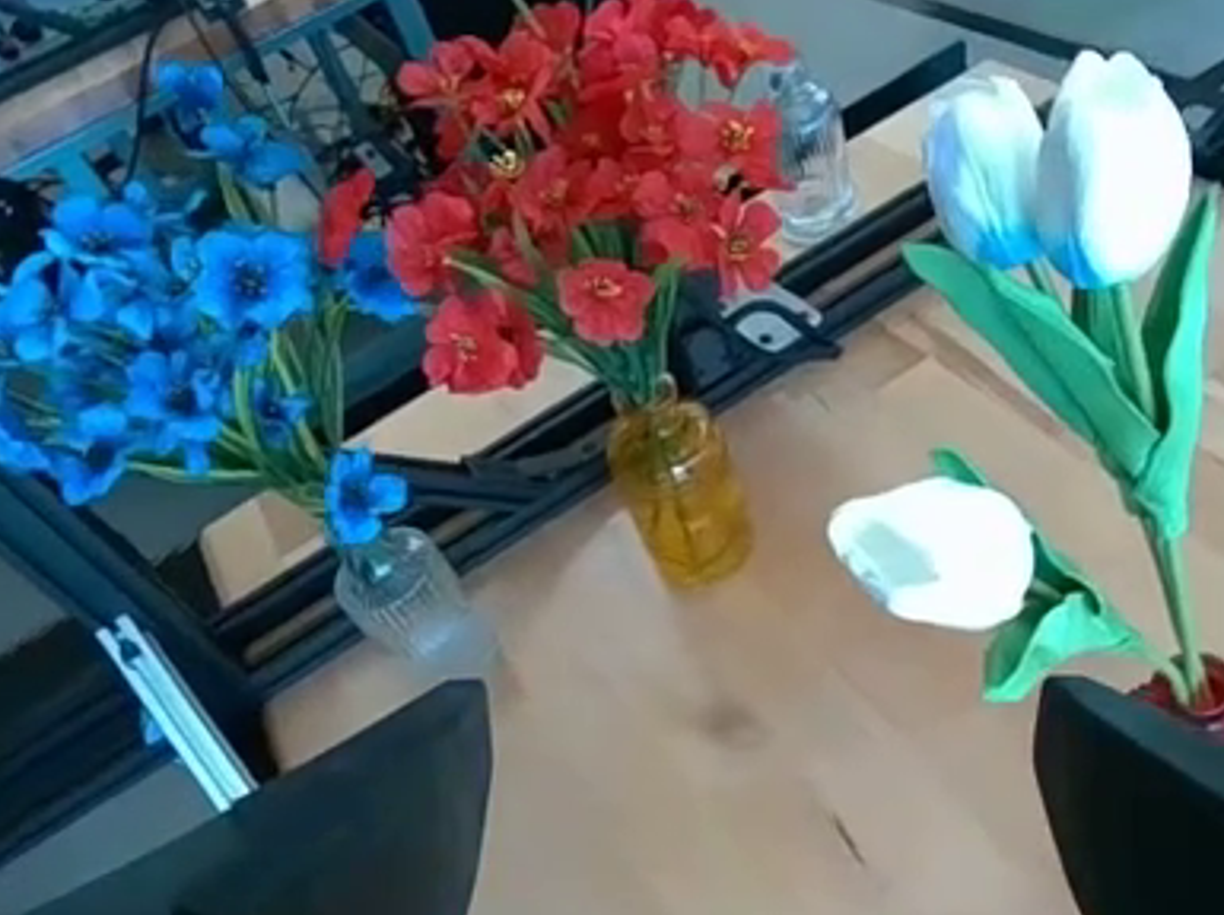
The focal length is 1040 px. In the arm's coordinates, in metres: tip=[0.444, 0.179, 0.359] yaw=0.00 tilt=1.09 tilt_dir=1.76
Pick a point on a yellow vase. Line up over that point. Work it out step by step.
Yellow vase: at (681, 500)
Where the gripper would land: below the picture
Gap right in the picture ≈ -0.113 m
Gap up in the picture ≈ 0.319 m
Picture right, in the arm's axes = (cos(yaw), sin(yaw)) = (cos(0.00), sin(0.00)) = (1.000, 0.000)
Picture up, in the arm's axes = (-sin(yaw), cos(yaw)) = (0.000, 1.000)
Move = gap right × picture right + gap up × picture up = -0.113 × (1.000, 0.000) + 0.319 × (0.000, 1.000) = (-0.113, 0.319) m
Target = tip + move = (0.444, 0.179) + (-0.113, 0.319) = (0.331, 0.498) m
Length of the move = √((-0.113)² + 0.319²) = 0.338 m
Already lined up (within 0.02 m)? 0.338 ≥ 0.02, so no
